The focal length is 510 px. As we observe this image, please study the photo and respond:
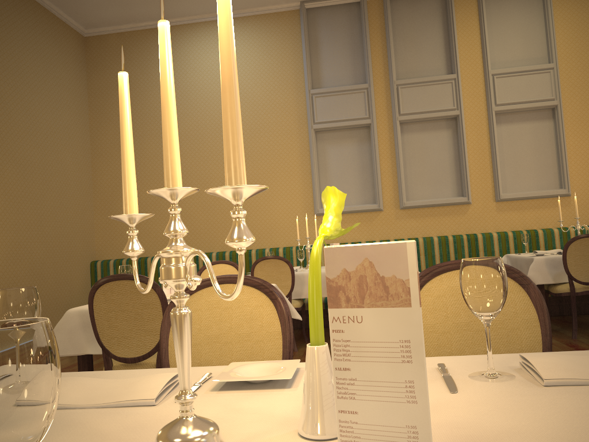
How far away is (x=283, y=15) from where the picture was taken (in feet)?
24.1

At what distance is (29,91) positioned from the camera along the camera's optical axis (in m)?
6.30

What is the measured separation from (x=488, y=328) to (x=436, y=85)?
6.54m

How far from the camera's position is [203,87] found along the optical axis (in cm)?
746

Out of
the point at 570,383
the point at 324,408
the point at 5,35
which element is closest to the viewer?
the point at 324,408

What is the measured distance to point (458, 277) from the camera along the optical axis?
5.21 feet

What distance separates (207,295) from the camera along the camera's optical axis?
1680mm

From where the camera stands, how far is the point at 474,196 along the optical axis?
6.91 metres

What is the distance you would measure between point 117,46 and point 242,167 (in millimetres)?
7980

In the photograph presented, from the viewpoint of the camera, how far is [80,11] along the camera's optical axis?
7.10 metres

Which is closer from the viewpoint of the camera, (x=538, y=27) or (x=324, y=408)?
(x=324, y=408)

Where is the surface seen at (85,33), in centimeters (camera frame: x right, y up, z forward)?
(-314, 283, 769)

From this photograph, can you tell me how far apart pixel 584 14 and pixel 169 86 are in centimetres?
779

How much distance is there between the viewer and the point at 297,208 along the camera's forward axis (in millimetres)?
7213

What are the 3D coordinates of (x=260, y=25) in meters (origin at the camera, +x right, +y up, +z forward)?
(-0.50, 2.84, 7.39)

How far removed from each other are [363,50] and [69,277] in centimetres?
512

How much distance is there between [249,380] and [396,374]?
20.1 inches

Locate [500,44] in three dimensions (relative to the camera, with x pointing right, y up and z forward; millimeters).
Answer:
(2827, 2424, 7014)

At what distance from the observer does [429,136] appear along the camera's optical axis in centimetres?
709

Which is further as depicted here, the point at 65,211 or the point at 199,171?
the point at 199,171

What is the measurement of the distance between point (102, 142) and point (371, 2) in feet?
14.5

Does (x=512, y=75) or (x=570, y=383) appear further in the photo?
(x=512, y=75)

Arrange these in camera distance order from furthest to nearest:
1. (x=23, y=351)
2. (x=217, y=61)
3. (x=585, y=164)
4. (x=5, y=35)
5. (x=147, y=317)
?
(x=217, y=61) > (x=585, y=164) > (x=5, y=35) > (x=147, y=317) > (x=23, y=351)
